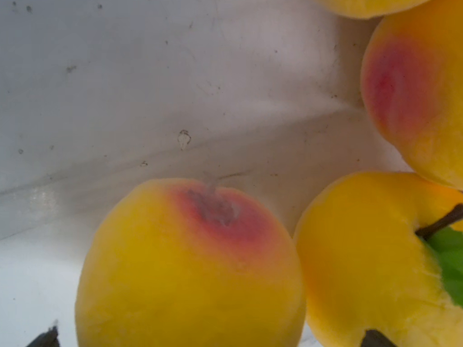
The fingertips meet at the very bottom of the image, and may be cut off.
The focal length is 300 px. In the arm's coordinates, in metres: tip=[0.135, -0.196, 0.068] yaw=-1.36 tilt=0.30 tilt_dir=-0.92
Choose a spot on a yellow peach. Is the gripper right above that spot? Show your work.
Yellow peach: at (191, 307)
Going straight down, the gripper lands at: (200, 343)
Error right in the image ~ -0.004 m
Error up in the image ~ 0.023 m
Image right, in the arm's axes = (cos(yaw), sin(yaw)) = (cos(-1.36), sin(-1.36)) = (0.209, -0.978)
Image up, in the arm's axes = (-sin(yaw), cos(yaw)) = (0.978, 0.209)
Move = error right * image right + error up * image up = -0.004 * (0.209, -0.978) + 0.023 * (0.978, 0.209) = (0.022, 0.009) m
Target = tip + move = (0.135, -0.196) + (0.022, 0.009) = (0.157, -0.187) m
Distance to move = sqrt(0.022**2 + 0.009**2) = 0.024 m
Lined up (within 0.02 m)? 0.024 >= 0.02, so no
